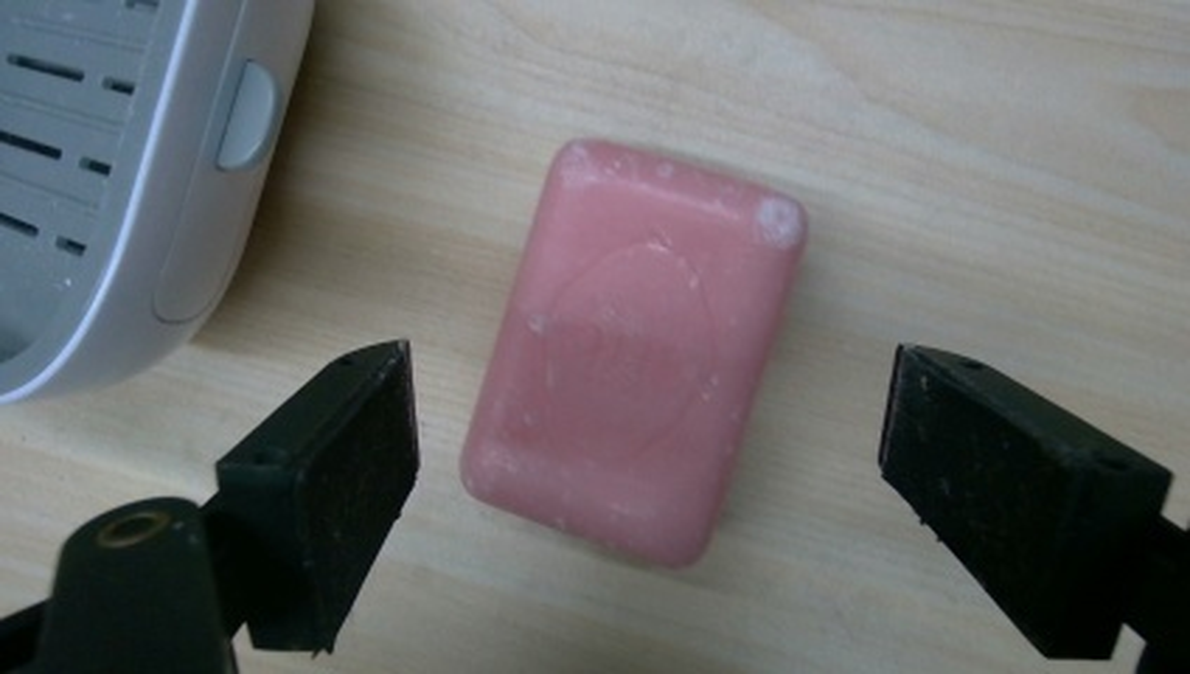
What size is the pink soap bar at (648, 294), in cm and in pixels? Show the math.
Actual span ≈ 7.6 cm
Edges: (573, 532), (690, 166)
Apparent span = √((690 - 573)² + (532 - 166)²) = 384 px
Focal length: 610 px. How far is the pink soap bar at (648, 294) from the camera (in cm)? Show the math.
Distance = focal length · actual span / apparent span = 610 · 7.6 / 384 = 12.1 cm
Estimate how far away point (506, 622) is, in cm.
15.1
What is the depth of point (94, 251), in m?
0.110
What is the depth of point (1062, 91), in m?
0.136
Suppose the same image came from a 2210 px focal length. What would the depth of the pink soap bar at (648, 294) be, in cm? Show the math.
Distance = focal length · actual span / apparent span = 2210 · 7.6 / 384 = 43.7 cm
